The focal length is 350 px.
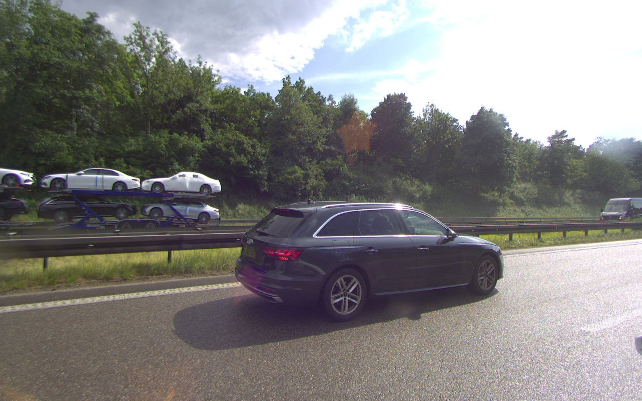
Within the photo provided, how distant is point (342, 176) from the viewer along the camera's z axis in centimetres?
4236

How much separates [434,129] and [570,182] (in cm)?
4300

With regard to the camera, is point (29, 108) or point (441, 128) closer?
point (29, 108)

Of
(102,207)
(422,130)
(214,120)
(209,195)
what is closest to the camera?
(102,207)

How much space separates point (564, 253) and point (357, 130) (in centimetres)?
4044

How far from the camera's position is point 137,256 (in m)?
7.17

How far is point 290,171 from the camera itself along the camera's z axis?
124ft

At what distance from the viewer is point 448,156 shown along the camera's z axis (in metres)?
56.3

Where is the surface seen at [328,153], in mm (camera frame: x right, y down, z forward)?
(1044, -6081, 46297)

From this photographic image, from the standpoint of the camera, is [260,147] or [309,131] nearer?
[260,147]

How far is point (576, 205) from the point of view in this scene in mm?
64973

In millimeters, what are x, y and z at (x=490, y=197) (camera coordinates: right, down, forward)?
(26981, -440, 55282)

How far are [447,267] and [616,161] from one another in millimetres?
92021

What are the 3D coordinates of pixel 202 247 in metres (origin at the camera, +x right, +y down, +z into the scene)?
(-1.19, 0.46, 3.46)

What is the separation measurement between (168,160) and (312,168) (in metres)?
15.2

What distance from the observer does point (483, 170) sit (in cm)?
5139

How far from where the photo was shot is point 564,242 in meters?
12.9

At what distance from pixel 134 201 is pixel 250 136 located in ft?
68.6

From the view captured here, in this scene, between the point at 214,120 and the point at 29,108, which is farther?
the point at 214,120

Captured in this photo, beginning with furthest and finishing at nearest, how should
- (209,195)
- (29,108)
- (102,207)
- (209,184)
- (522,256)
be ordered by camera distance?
(29,108) → (209,195) → (209,184) → (102,207) → (522,256)

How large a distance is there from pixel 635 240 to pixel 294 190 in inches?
1101

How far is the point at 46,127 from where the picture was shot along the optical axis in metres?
30.2

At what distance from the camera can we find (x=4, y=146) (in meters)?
25.6
